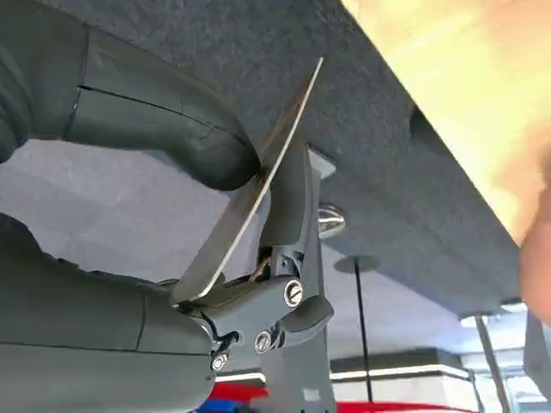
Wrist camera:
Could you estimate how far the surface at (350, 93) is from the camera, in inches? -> About 47.1 inches.
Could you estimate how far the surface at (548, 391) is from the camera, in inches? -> About 100.5 inches.
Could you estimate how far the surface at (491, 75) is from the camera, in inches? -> About 9.7 inches.
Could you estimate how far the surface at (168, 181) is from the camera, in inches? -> About 64.0 inches.
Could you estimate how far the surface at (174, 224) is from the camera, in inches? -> About 77.3 inches.
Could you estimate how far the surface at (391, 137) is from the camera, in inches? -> About 54.2 inches.
